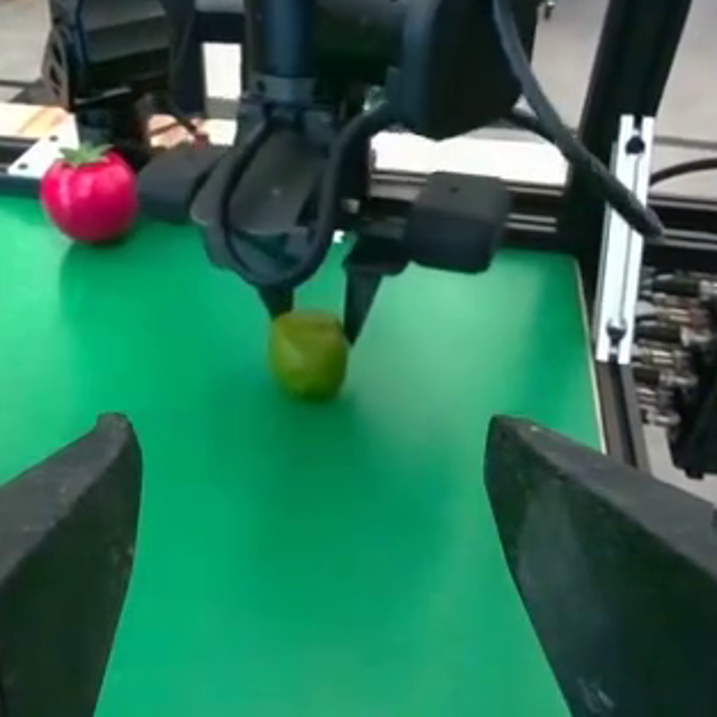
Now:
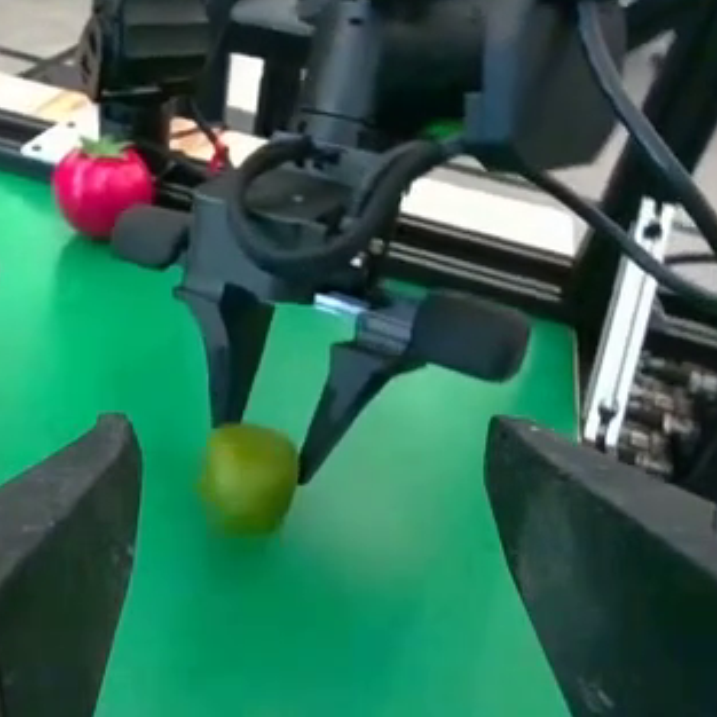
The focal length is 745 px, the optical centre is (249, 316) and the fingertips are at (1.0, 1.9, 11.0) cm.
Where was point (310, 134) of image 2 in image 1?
[271, 97]
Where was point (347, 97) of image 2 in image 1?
[293, 53]
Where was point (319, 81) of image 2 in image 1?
[267, 40]
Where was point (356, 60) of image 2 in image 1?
[294, 17]
